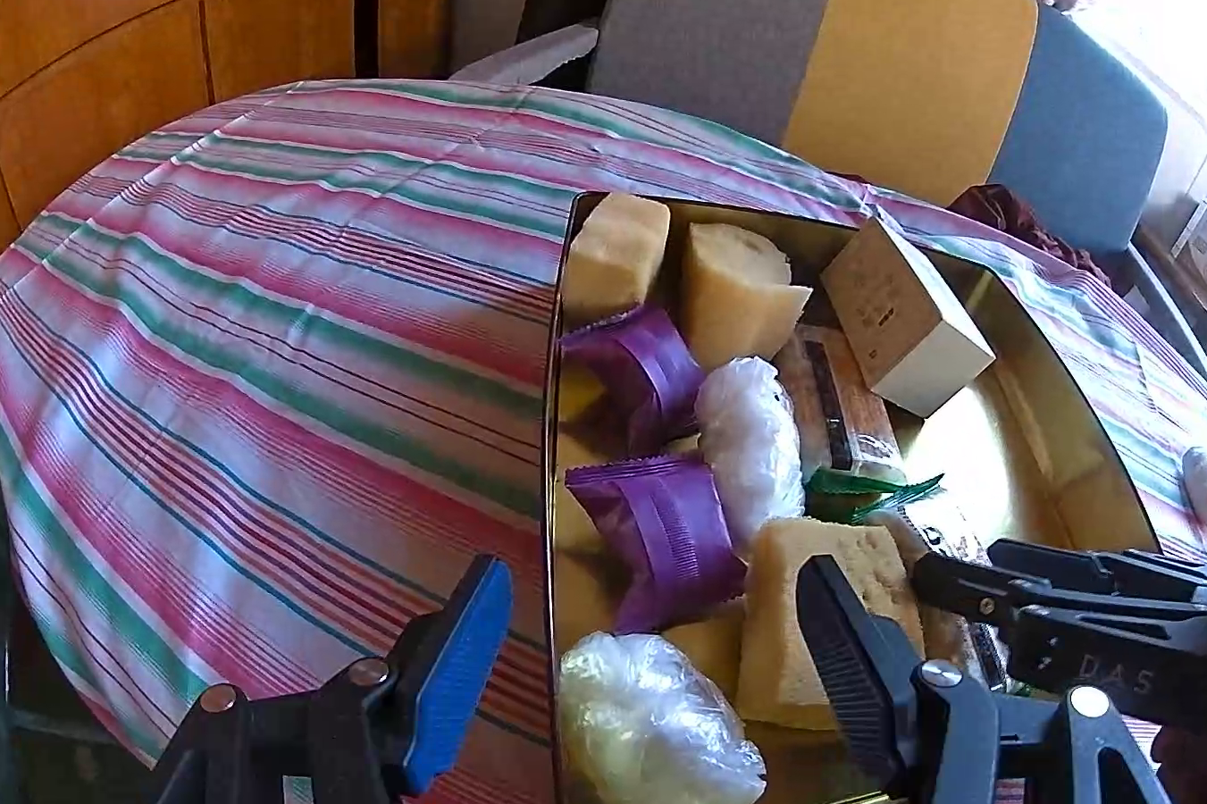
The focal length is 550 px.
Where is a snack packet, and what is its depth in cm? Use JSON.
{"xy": [657, 511], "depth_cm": 17.3}
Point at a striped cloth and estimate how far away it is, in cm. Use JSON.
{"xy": [260, 358], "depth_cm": 22.9}
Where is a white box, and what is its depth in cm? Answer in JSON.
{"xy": [915, 338], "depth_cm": 22.7}
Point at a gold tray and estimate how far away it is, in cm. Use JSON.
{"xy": [1029, 463], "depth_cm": 26.8}
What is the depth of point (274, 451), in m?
0.200
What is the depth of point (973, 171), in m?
0.795
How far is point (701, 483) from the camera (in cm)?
18.4
